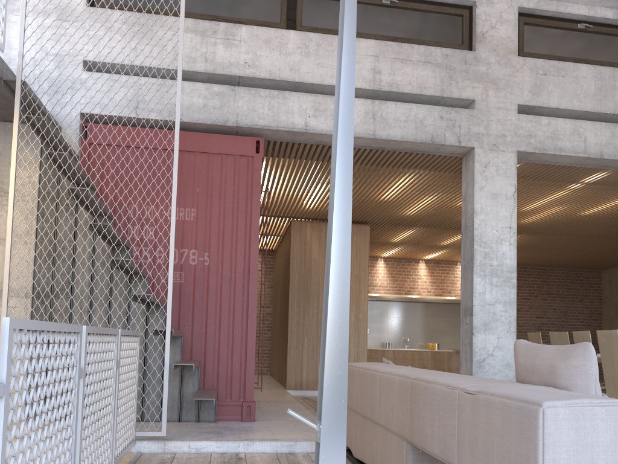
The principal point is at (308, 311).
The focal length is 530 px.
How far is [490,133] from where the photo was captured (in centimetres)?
613

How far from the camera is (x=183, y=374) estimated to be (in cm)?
548

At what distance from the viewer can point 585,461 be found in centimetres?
171

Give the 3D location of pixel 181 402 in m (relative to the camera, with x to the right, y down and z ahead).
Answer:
(-1.31, 0.93, 5.46)

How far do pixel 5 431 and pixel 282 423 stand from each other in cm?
390

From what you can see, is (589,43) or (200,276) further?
(589,43)

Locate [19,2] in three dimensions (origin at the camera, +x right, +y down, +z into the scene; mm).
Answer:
(-2973, -3172, 5426)

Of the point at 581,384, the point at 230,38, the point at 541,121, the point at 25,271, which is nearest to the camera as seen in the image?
the point at 581,384

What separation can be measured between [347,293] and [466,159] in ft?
16.6

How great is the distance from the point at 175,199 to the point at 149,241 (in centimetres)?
119

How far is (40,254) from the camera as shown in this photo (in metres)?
5.33

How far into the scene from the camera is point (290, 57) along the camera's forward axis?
229 inches

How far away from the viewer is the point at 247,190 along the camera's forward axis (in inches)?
228

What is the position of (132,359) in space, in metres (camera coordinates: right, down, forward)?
(-1.39, 0.38, 4.17)

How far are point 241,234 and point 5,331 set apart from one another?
13.4 ft

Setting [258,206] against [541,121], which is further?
[541,121]

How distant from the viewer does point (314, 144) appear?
614cm

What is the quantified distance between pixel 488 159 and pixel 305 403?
4.47 m

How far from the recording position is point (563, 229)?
10.1m

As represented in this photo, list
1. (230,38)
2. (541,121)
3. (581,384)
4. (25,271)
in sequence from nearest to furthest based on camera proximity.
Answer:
(581,384)
(25,271)
(230,38)
(541,121)

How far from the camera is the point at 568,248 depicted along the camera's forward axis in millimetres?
12020

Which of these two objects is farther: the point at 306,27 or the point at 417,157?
the point at 417,157

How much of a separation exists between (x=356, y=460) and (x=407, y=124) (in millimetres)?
3833
